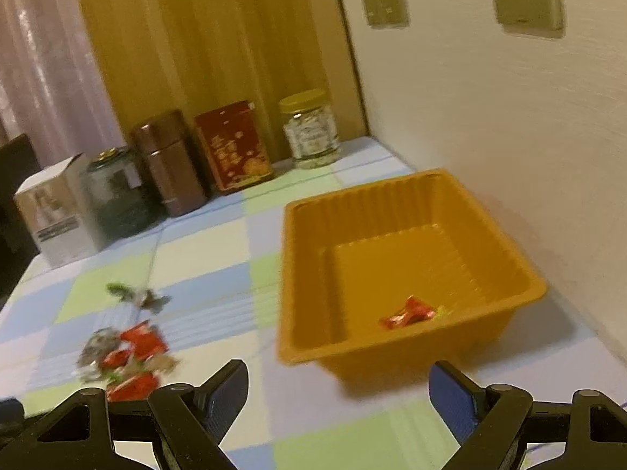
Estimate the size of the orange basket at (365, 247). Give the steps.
Real size ~ 21.1 cm
Edge pixels: (281, 300), (517, 249)
Size in the image = sqrt((517 - 281)**2 + (300 - 249)**2) = 241 px
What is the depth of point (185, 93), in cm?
70.9
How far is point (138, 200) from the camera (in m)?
0.705
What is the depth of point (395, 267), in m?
0.455
